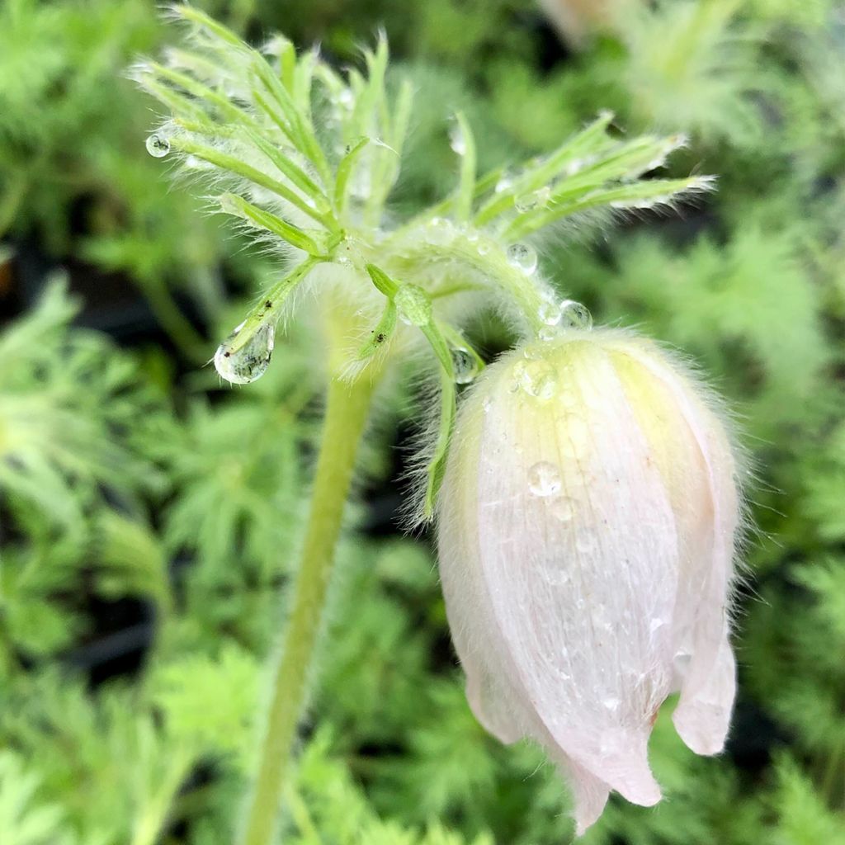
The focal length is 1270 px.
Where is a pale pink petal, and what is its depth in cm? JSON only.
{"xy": [582, 567], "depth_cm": 10.1}
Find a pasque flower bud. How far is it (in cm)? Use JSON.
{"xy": [591, 556], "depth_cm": 10.1}
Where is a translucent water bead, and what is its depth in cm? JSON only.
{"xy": [245, 356], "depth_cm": 10.3}
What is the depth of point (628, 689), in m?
0.103
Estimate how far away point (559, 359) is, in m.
0.106
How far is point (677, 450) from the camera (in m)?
0.104
